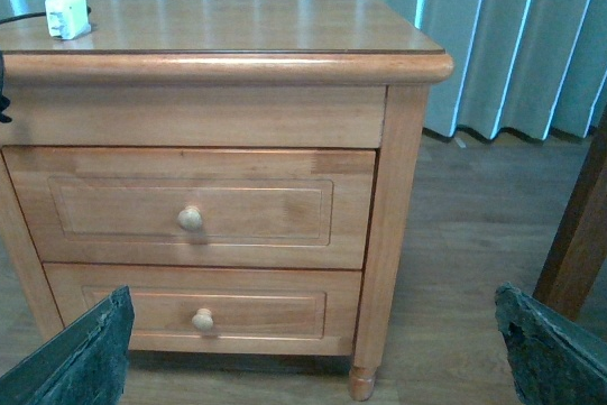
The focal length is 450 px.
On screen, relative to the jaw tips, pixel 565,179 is higher.
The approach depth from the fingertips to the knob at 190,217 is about 30.8 centimetres.
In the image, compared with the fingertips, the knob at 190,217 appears higher.
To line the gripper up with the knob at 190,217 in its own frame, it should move 9.1 centimetres to the left and 17.6 centimetres down.
